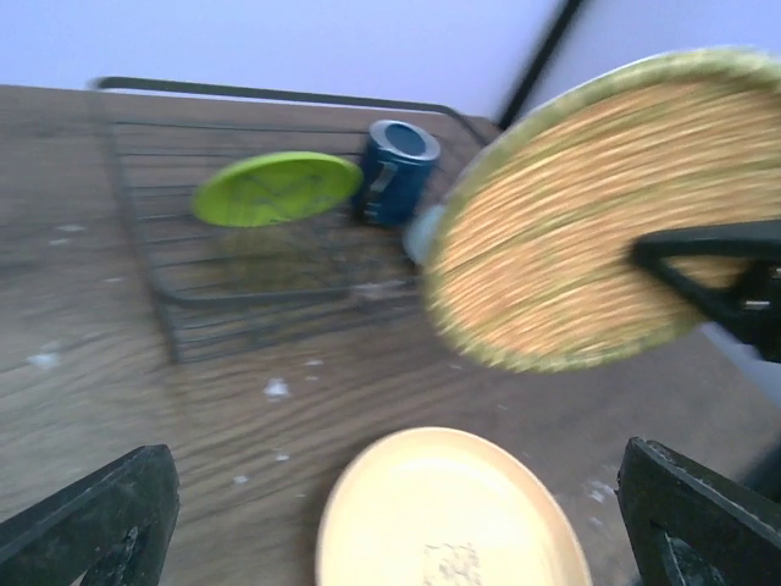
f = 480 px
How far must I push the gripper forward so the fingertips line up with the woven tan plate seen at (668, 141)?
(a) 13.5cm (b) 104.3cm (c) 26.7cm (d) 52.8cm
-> a
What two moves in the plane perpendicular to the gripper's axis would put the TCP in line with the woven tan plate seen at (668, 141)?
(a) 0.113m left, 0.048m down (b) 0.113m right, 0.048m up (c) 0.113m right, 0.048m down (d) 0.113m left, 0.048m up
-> b
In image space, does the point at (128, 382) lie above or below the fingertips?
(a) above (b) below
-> a
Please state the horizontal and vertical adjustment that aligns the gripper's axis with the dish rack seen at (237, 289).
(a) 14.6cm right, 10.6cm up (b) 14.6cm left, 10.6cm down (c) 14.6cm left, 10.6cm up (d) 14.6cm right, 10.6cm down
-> b
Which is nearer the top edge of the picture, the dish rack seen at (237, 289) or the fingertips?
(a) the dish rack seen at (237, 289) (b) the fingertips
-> a
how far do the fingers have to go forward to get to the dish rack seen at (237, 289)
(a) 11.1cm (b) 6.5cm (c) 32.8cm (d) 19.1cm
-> c
